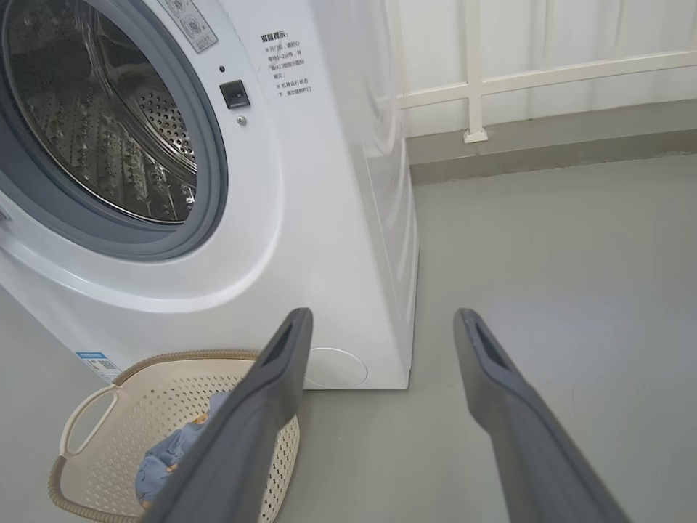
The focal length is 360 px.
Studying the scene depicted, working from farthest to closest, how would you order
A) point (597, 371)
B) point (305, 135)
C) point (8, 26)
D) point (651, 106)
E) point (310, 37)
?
point (651, 106), point (597, 371), point (8, 26), point (305, 135), point (310, 37)

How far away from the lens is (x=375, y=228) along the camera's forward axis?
0.373m

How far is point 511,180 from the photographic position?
0.968 m

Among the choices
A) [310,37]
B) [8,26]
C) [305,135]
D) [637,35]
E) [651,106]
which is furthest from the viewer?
[651,106]

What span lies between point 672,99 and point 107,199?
142.0 centimetres

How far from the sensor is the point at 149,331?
1.741 ft

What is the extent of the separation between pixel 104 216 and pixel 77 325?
0.194 metres

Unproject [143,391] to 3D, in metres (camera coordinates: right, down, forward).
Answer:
(-0.303, 0.194, 0.549)

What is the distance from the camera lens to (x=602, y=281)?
606 mm

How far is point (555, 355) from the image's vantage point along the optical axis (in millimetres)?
519

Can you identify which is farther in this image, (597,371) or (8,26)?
(597,371)

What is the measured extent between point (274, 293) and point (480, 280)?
16.85 inches

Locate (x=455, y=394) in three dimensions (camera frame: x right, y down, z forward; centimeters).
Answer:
(15.6, 19.3, 51.2)

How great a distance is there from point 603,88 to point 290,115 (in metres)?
1.142

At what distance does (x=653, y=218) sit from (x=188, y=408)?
95.6 centimetres

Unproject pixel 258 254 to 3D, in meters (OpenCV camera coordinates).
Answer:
(-0.100, -0.007, 0.416)

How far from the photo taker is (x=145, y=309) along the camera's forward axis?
1.645 feet

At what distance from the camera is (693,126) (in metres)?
0.830

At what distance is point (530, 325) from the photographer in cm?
57.3

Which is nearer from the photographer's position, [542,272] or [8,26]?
[8,26]

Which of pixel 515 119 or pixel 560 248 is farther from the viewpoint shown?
pixel 515 119

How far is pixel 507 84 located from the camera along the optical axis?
977mm

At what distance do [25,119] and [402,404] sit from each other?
60.7 centimetres
